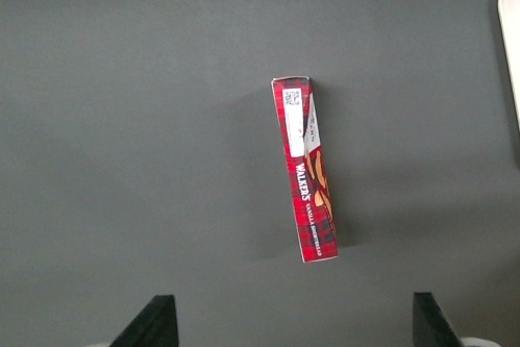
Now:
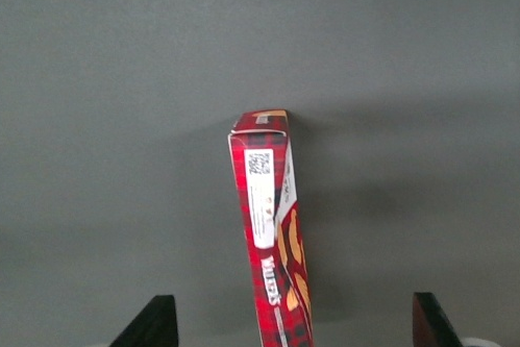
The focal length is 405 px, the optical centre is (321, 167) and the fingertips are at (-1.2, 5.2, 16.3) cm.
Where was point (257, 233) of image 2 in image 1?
[292, 146]
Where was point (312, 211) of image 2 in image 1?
[332, 154]
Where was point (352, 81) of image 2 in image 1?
[356, 54]
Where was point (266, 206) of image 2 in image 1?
[298, 127]
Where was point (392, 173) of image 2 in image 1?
[391, 123]
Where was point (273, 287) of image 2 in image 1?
[305, 186]
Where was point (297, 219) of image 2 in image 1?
[321, 159]
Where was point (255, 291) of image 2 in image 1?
[292, 192]
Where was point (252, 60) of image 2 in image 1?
[284, 43]
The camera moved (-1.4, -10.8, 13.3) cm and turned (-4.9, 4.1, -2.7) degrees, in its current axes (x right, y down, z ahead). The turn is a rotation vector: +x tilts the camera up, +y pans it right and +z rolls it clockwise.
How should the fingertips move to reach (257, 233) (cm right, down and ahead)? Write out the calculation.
Same point in image 1: (292, 146)
Lens distortion: small
With the camera's turn undone = (292, 146) rotated by (4.9, -4.1, 2.7) degrees = (264, 109)
Parallax in y = 109 − 233 = -124 px
Pixels from centre = 109 − 167 = -58 px
Depth = (focal length × move down − pixels from centre × move ahead) / parallax = (405 × (-10.8) − (-58) × 13.3) / (-124) = (-4374 − (-771.4)) / (-124) = -3602.6 / (-124) = 29.1 cm
Right of the camera = (x − centre x) × depth / focal length = (257 − 321) × 29.1 / 405 = -4.6 cm
Down from the camera = (y − centre y) × depth / focal length = (233 − 167) × 29.1 / 405 = 4.7 cm
Offset = (right, down, depth) − fingertips = (-4.6, 4.7, 29.1) − (-1.2, 5.2, 16.3) = (-3.4, -0.5, 12.8) cm
Between the fingers? no
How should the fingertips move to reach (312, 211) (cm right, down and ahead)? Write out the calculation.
Same point in image 1: (332, 154)
Lens distortion: small
With the camera's turn undone = (332, 154) rotated by (4.9, -4.1, 2.7) degrees = (304, 119)
Parallax in y = 119 − 211 = -92 px
Pixels from centre = 119 − 167 = -48 px
Depth = (focal length × move down − pixels from centre × move ahead) / parallax = (405 × (-10.8) − (-48) × 13.3) / (-92) = (-4374 − (-638.4)) / (-92) = -3735.6 / (-92) = 40.6 cm
Right of the camera = (x − centre x) × depth / focal length = (312 − 321) × 40.6 / 405 = -0.9 cm
Down from the camera = (y − centre y) × depth / focal length = (211 − 167) × 40.6 / 405 = 4.4 cm
Offset = (right, down, depth) − fingertips = (-0.9, 4.4, 40.6) − (-1.2, 5.2, 16.3) = (0.3, -0.8, 24.3) cm
Between the fingers? no
